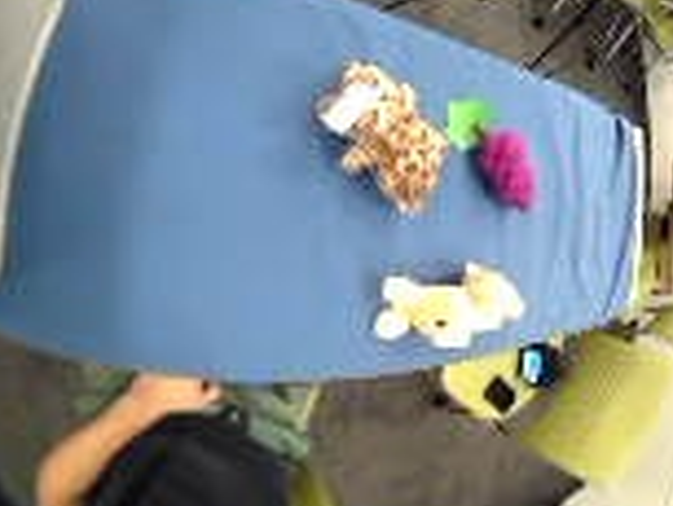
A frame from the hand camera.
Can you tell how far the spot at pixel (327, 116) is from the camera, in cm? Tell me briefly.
Roughly 26.6cm from the viewpoint.

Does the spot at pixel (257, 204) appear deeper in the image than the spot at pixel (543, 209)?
Nope.

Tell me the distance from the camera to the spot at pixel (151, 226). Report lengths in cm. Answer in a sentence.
The spot at pixel (151, 226) sits about 31.8cm away.

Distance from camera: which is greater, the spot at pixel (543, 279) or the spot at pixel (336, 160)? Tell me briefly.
The spot at pixel (543, 279), by depth.

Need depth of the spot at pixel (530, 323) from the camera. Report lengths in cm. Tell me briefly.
About 51.7cm from the camera.

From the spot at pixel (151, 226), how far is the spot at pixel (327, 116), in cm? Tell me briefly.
Roughly 20.7cm in a straight line.

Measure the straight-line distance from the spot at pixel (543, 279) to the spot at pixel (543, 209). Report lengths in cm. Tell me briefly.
Best guess: 12.4cm.

